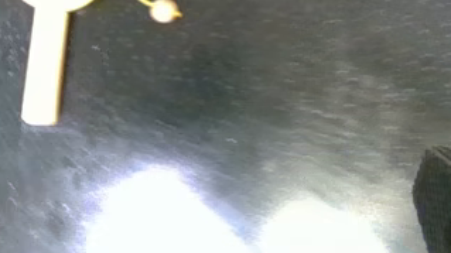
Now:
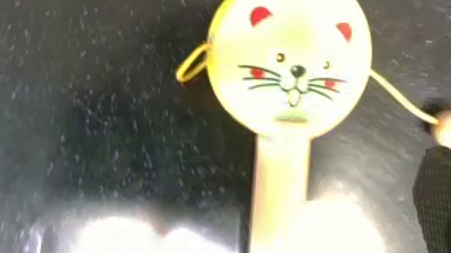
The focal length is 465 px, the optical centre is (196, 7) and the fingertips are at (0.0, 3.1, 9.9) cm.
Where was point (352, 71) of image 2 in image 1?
out of view
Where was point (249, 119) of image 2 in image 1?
out of view
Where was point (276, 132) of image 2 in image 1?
[44, 6]
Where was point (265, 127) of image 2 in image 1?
[37, 3]
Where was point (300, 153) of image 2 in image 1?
[60, 20]
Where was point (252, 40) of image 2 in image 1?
out of view
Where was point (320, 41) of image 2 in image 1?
out of view
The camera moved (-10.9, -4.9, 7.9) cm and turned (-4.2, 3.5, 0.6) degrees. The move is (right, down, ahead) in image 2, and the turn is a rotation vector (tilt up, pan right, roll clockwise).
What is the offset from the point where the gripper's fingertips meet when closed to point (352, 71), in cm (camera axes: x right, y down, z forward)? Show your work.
Same point in image 1: out of view, so can't triangulate
Estimated depth ~ 12.8 cm
Right of the camera = (x - centre x) * depth / focal length = (352 - 196) * 12.8 / 465 = 4.3 cm
Down from the camera = (y - centre y) * depth / focal length = (71 - 7) * 12.8 / 465 = 1.8 cm
Offset = (right, down, depth) - fingertips = (4.3, 1.8, 12.8) - (0.0, 3.1, 9.9) = (4.3, -1.3, 2.9) cm
Between the fingers? no
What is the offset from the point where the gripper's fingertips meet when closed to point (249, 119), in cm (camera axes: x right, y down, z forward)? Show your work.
Same point in image 1: out of view, so can't triangulate
Estimated depth ~ 12.1 cm
Right of the camera = (x - centre x) * depth / focal length = (249 - 196) * 12.1 / 465 = 1.4 cm
Down from the camera = (y - centre y) * depth / focal length = (119 - 7) * 12.1 / 465 = 2.9 cm
Offset = (right, down, depth) - fingertips = (1.4, 2.9, 12.1) - (0.0, 3.1, 9.9) = (1.4, -0.2, 2.2) cm
Between the fingers? no
